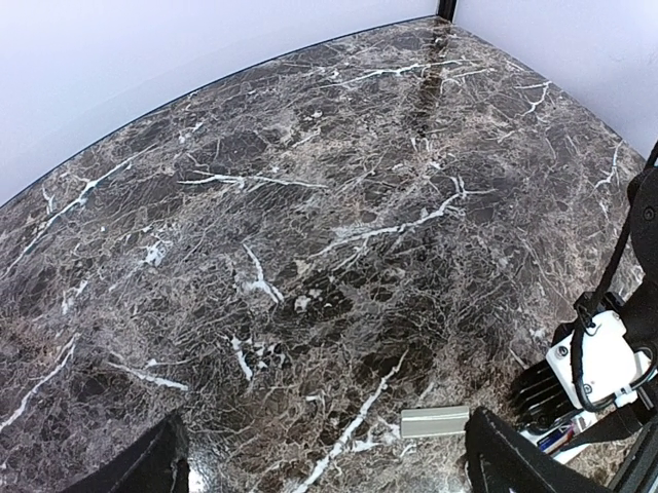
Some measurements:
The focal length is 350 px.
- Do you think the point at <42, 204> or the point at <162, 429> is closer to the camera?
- the point at <162, 429>
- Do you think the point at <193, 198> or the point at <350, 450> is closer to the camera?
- the point at <350, 450>
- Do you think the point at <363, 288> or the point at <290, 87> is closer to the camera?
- the point at <363, 288>
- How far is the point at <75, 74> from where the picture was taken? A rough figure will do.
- 0.36 m
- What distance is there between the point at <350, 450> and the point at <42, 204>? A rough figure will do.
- 0.47 m
